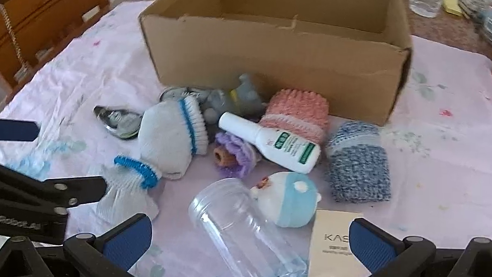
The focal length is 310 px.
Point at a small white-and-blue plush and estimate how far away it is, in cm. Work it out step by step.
Position in the image: (291, 199)
Endpoints: (271, 174), (305, 225)
Size in the image = sqrt((305 - 271)**2 + (225 - 174)**2) = 61 px
Real size ~ 4.9 cm
Distance = focal length * real size / size in the image = 310 * 4.9 / 61 = 24.9 cm
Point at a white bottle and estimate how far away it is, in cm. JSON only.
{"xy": [274, 143], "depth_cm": 25.8}
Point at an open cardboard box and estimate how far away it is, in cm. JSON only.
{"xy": [274, 58], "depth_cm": 29.6}
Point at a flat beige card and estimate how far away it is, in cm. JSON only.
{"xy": [334, 249], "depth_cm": 21.6}
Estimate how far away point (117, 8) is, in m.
0.59
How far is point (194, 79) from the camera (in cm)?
36.0
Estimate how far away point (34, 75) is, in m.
0.45
